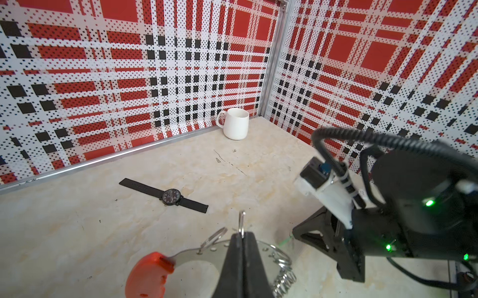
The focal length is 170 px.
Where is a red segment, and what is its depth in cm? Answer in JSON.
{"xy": [381, 51], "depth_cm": 51.2}
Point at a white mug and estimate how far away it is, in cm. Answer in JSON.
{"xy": [234, 127], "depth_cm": 60.2}
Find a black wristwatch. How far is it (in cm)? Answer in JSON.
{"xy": [171, 198], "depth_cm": 38.7}
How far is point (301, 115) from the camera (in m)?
0.763
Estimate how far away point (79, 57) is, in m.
0.363
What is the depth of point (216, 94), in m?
0.678
